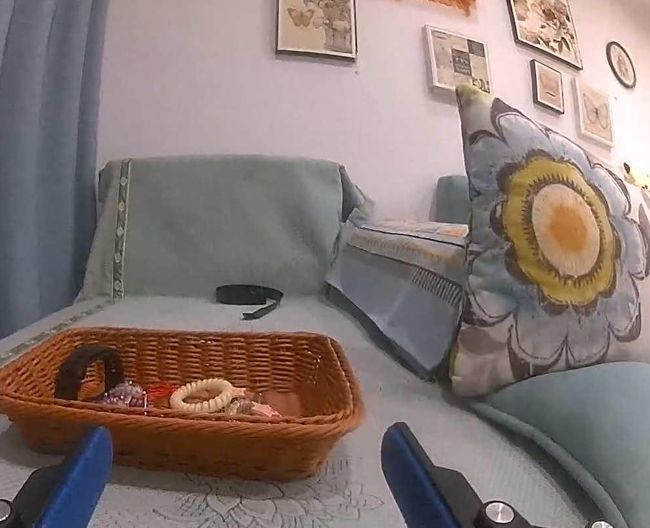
**What's the distance between point x=593, y=415 and point x=438, y=257?
a: 38 cm b: 19 cm**
a

**Along the viewing direction, how far away is point x=593, y=415?
a: 30 cm b: 20 cm c: 44 cm**
a

**How much deeper does point x=434, y=110 sit in the image than point x=354, y=454?
a: 197 cm b: 120 cm**
b

